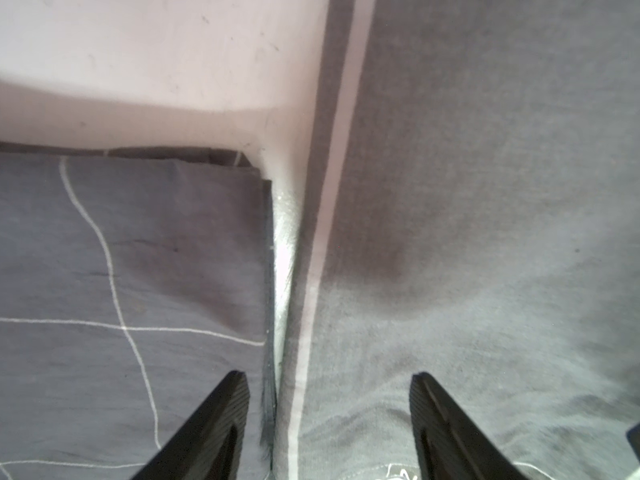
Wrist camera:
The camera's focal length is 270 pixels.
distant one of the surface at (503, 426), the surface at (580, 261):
the surface at (503, 426)
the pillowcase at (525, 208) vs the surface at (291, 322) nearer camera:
the pillowcase at (525, 208)
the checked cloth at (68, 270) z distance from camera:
98 mm
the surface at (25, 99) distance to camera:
88 mm
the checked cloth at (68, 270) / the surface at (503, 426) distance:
218 mm
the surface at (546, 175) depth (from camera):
79 mm
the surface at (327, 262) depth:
97 mm
